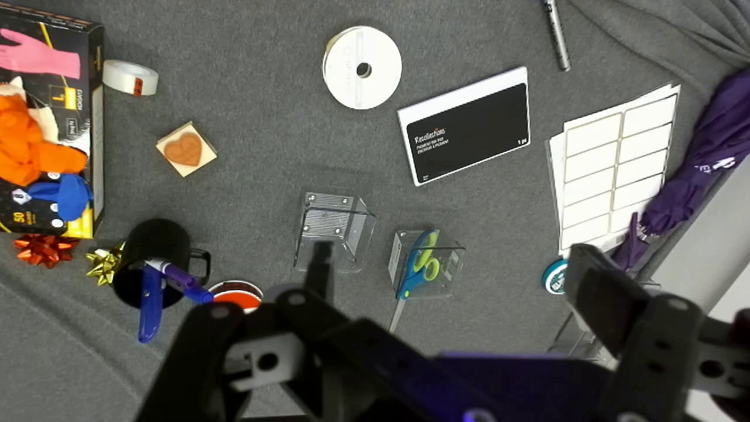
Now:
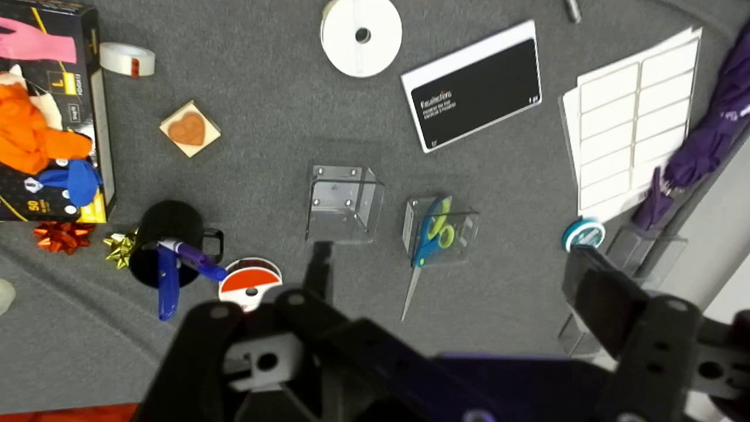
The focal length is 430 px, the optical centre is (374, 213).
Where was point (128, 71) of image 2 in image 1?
[130, 90]
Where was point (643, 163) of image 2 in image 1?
[622, 208]
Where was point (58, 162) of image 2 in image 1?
[50, 175]
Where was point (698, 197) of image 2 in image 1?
[671, 244]
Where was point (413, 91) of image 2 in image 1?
[409, 126]
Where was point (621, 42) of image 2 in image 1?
[606, 93]
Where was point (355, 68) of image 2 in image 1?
[355, 101]
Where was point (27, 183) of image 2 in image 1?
[15, 194]
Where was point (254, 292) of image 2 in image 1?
hidden
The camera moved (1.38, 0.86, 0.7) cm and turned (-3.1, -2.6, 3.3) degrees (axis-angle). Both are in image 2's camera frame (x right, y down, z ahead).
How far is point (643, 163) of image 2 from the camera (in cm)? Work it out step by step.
Match in image 1: (622, 208)
Lens distortion: small
Without the rotation = (622, 208) rotated by (3.1, 2.6, -3.3) degrees = (648, 169)
Parallax in y = 169 - 163 = 6 px, too small to triangulate
Depth ≈ 79.3 cm
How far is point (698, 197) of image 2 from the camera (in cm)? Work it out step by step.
Match in image 1: (671, 244)
Lens distortion: small
Without the rotation = (671, 244) rotated by (3.1, 2.6, -3.3) degrees = (701, 203)
Parallax in y = 203 - 197 = 6 px, too small to triangulate
Depth ≈ 89.5 cm
